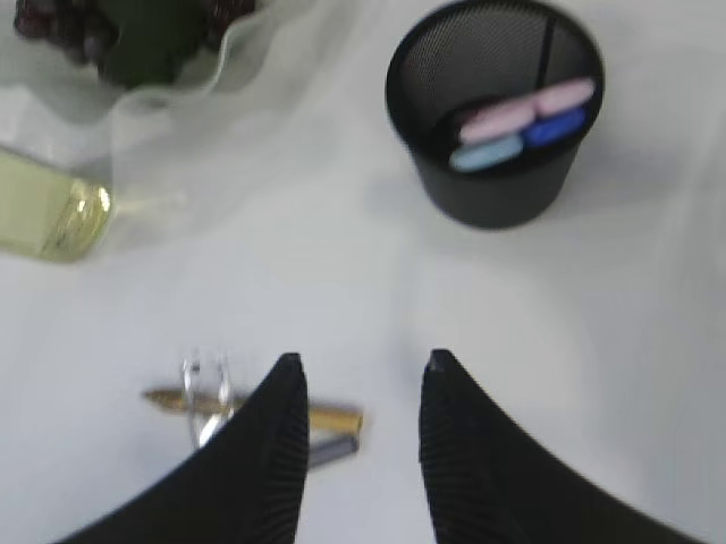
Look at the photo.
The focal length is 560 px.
what depth is the spot at pixel (x=523, y=271) at
[mm] Roughly is fine.
=> 297 mm
What depth does the camera see the gold pen at pixel (x=323, y=418) at? [mm] Roughly is fine.
=> 298 mm
Where along the depth axis is the spot at pixel (x=70, y=245), counting from the camera? [mm] Roughly is fine.
=> 346 mm
